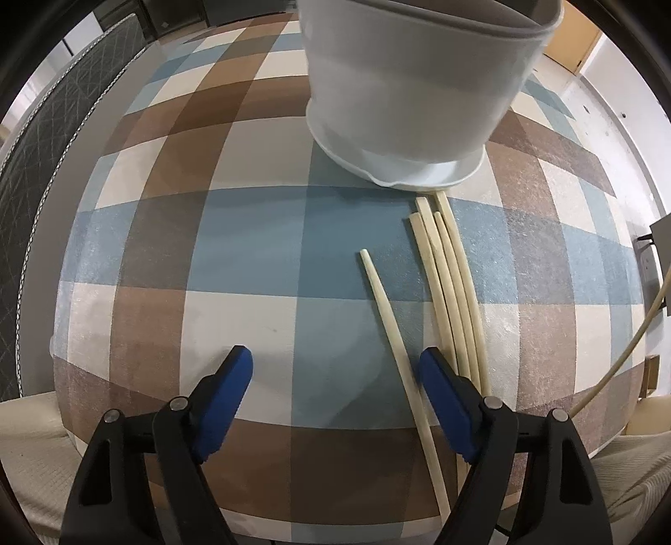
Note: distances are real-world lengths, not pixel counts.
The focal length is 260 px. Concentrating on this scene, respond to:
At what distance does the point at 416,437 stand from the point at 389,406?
23 millimetres

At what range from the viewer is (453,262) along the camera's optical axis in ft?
0.410

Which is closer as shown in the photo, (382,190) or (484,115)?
(484,115)

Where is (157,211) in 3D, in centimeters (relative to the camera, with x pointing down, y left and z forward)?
(-4.9, 11.7, 13.6)

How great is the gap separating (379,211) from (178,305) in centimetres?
12.1

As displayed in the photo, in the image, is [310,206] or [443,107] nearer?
[443,107]

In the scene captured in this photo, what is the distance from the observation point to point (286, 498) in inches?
3.93

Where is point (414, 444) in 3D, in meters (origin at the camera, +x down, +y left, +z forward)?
(0.079, -0.040, 0.107)

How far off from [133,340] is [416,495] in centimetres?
18.3

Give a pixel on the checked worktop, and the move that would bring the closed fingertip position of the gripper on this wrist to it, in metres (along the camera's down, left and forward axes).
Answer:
[251, 234], offset (-0.062, 0.044, 0.001)

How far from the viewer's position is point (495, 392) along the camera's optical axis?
4.40 inches

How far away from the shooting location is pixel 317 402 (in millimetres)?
113

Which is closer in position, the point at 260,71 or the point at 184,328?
the point at 184,328

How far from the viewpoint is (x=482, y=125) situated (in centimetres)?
8.3

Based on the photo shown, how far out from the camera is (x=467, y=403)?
7.4 cm

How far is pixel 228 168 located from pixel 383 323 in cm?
13.1

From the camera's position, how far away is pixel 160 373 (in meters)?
0.114

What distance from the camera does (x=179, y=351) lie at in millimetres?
117
